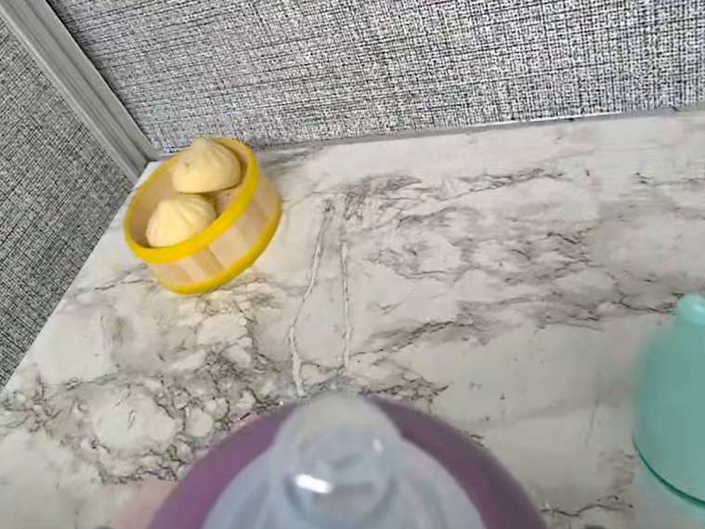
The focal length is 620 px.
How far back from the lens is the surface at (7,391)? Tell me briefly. Estimated at 71.0 centimeters.
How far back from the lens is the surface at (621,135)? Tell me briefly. Estimated at 59.0 centimeters.
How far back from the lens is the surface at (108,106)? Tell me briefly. Estimated at 87.6 centimeters.
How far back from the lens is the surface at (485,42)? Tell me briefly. Estimated at 59.6 centimeters.
